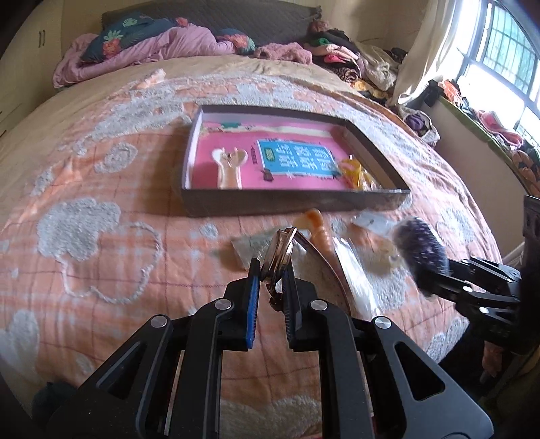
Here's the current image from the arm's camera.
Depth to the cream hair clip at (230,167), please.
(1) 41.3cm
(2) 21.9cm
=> 2
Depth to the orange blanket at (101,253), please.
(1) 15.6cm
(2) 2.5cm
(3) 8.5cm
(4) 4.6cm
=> 1
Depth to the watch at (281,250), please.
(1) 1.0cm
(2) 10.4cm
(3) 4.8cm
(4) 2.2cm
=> 2
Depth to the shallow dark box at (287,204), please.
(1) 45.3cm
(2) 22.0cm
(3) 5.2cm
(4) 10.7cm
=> 2
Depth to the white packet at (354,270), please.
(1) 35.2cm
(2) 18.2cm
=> 2
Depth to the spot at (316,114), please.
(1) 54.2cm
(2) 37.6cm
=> 2
